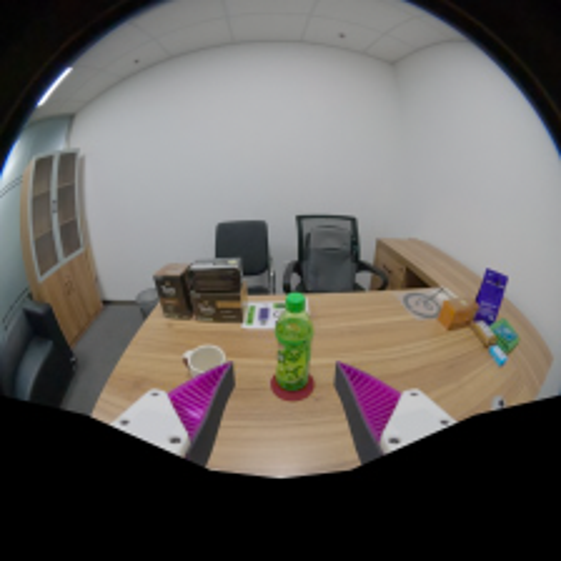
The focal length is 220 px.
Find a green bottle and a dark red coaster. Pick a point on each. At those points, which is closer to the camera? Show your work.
Green bottle: pixel (294, 346), depth ≈ 33.5 cm
Dark red coaster: pixel (294, 396), depth ≈ 37.8 cm
Comparison: 33.5 < 37.8
Closer: green bottle
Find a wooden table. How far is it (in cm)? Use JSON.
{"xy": [151, 364], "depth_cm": 43.3}
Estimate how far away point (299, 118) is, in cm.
135.7
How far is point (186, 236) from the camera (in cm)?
172.0
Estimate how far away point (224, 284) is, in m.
0.552
